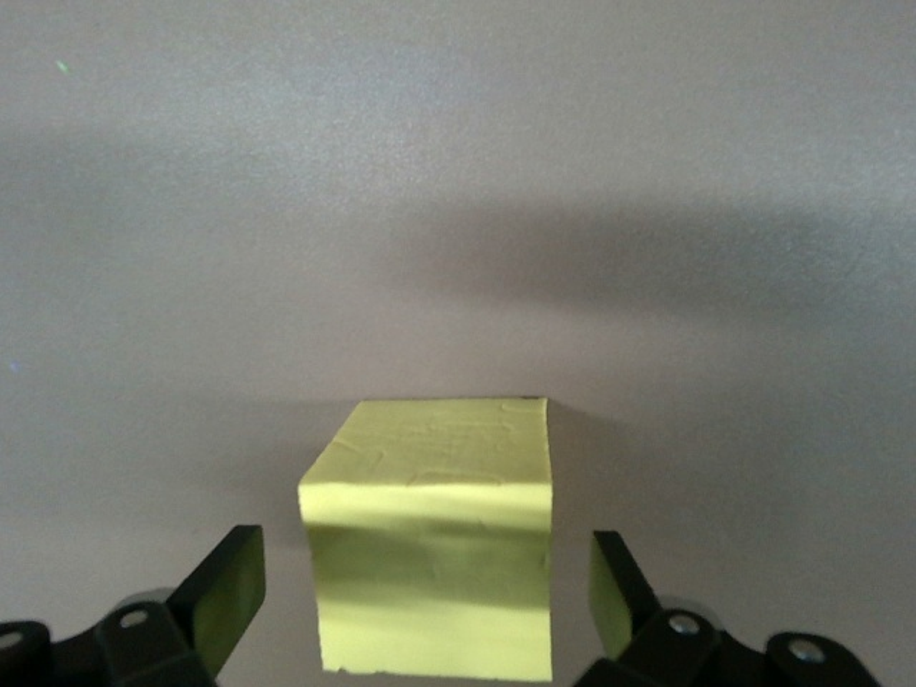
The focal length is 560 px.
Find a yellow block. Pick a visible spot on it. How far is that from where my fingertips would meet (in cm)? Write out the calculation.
Where the fingertips would meet: pixel (427, 559), depth ≈ 16.4 cm
Yellow block: pixel (424, 501), depth ≈ 13.8 cm
Forward = object depth − fingertip depth = 13.8 − 16.4 = -2.6 cm
Right of the fingertips ≈ 0.1 cm
Down from the fingertips ≈ -2.4 cm
Total distance = √(forward² + right² + down²) = √((-2.6)² + 0.1² + (-2.4)²) = 3.5 cm
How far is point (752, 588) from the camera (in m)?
0.202
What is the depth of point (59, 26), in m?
0.171
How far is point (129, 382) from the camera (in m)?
0.202
